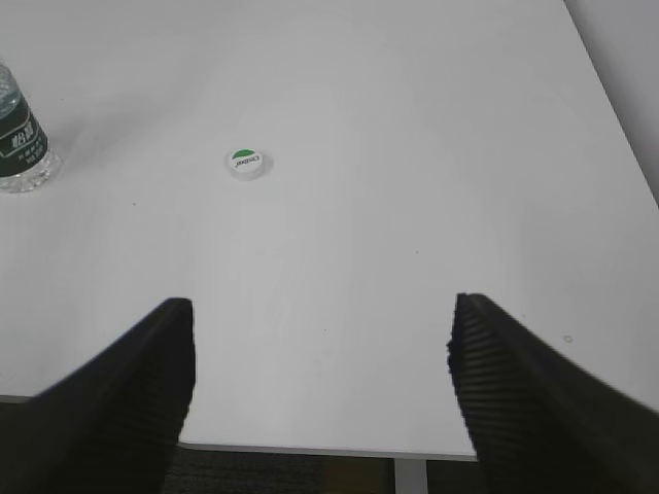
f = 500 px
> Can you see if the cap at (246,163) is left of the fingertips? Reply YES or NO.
YES.
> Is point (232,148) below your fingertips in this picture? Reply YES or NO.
NO.
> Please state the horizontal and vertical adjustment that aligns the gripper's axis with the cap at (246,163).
Left 2.6 in; down 2.4 in.
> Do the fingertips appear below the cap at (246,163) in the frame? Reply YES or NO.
YES.
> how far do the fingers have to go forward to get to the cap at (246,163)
About 13.3 in.
